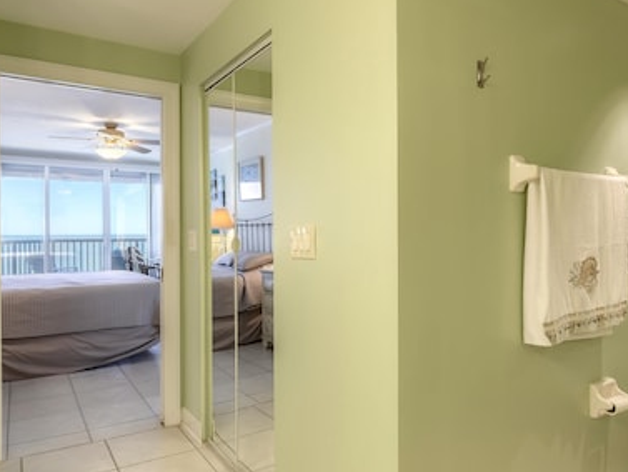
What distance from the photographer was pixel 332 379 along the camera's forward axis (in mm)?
1603

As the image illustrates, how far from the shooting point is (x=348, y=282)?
151 cm

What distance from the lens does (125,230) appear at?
811 centimetres

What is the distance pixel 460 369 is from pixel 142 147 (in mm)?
5641

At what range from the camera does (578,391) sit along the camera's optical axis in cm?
179

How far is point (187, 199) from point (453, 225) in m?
1.85

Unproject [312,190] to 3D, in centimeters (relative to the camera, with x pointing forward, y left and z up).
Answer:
(169, 0, 16)

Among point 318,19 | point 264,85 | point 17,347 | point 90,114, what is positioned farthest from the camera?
point 90,114

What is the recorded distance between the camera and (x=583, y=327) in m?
1.68

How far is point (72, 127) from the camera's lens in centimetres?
556

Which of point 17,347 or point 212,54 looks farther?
point 17,347

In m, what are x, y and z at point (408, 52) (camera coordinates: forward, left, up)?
(1.32, -0.27, 0.52)

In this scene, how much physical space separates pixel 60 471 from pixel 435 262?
226cm

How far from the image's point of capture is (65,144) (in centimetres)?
654

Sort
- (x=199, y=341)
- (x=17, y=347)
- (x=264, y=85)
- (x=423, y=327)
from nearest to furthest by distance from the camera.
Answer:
(x=423, y=327) → (x=264, y=85) → (x=199, y=341) → (x=17, y=347)

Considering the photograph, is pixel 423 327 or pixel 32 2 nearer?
pixel 423 327

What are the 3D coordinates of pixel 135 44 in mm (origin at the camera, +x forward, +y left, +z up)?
(2782, 1042, 1127)

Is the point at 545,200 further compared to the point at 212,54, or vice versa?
the point at 212,54

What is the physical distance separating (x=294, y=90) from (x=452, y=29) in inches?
24.5

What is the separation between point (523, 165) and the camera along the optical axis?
156cm

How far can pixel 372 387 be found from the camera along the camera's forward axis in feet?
4.63

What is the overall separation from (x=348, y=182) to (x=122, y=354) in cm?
358

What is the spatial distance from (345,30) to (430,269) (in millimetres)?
795
